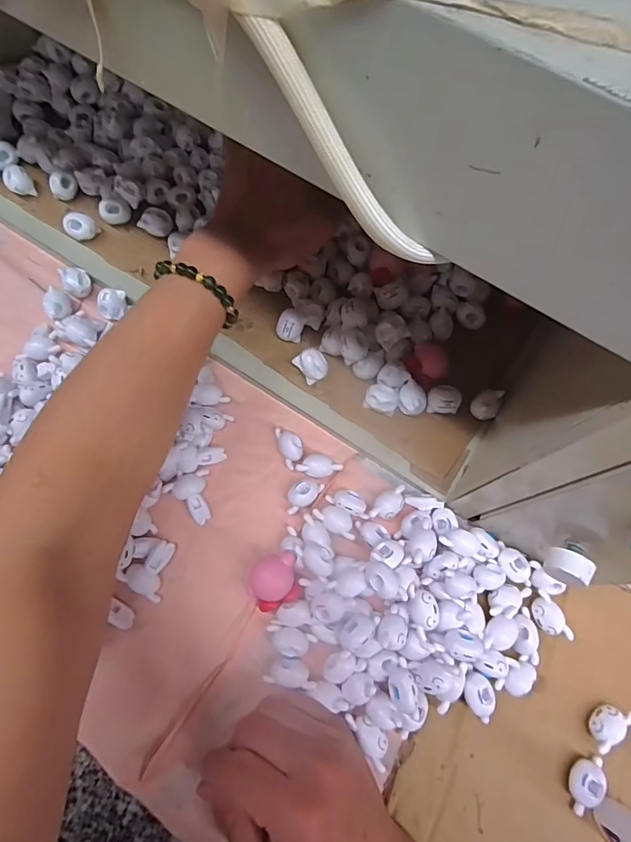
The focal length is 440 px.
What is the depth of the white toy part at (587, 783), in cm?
27.2
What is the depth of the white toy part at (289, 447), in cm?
33.5
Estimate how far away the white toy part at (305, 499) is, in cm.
32.1
